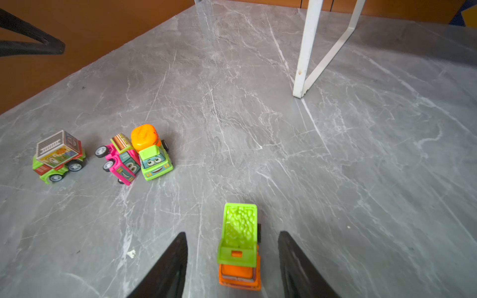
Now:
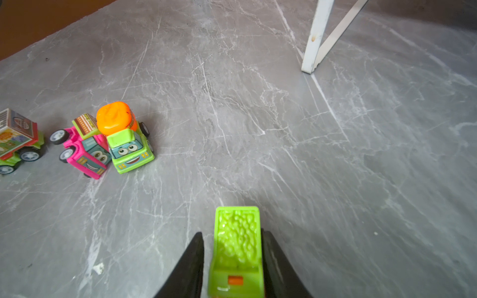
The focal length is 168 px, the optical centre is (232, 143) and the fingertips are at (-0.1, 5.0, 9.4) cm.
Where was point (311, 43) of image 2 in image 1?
[298, 75]
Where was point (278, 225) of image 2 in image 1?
[271, 220]
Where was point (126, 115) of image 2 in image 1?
[153, 134]
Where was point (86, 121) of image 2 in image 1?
[121, 139]
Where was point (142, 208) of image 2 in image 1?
[164, 208]
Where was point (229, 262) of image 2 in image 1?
[232, 242]
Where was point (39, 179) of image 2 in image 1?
[82, 185]
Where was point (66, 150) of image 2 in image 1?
[107, 162]
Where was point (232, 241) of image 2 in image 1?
[236, 228]
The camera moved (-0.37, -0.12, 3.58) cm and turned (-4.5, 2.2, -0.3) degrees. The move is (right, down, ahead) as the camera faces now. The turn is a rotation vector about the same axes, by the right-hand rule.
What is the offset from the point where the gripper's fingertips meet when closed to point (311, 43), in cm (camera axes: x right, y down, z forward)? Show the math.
Match in image 1: (298, 75)
Lens distortion: small
Without the rotation = (298, 75) rotated by (4.5, -2.2, 0.3) degrees = (293, 61)
Shift in x = 293 - 311 = -18 px
Pixels from centre = 293 - 232 = 61 px
Depth = (focal length * move right - pixels from centre * move ahead) / shift = (168 * (-0.37) - 61 * 3.58) / (-18) = (-62.16 - 218.38) / (-18) = -280.54 / (-18) = 15.6 cm
Right of the camera ≈ 7.4 cm
Down from the camera ≈ -8.8 cm
Offset = (right, down, depth) - fingertips = (7.4, -8.8, 15.6) - (-0.1, 5.0, 9.4) = (7.5, -13.8, 6.2) cm
Is that point where the fingertips would close? no
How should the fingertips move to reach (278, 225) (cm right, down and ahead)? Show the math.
Match in image 1: (271, 220)
Lens distortion: small
Without the rotation = (271, 220) rotated by (4.5, -2.2, 0.3) degrees = (263, 204)
Shift in y = 204 - 225 = -21 px
Pixels from centre = 204 - 143 = 61 px
Depth = (focal length * move down - pixels from centre * move ahead) / shift = (168 * (-0.12) - 61 * 3.58) / (-21) = (-20.16 - 218.38) / (-21) = -238.54 / (-21) = 11.4 cm
Right of the camera ≈ 3.1 cm
Down from the camera ≈ 5.2 cm
Offset = (right, down, depth) - fingertips = (3.1, 5.2, 11.4) - (-0.1, 5.0, 9.4) = (3.2, 0.2, 2.0) cm
Is that point where the fingertips would close? no
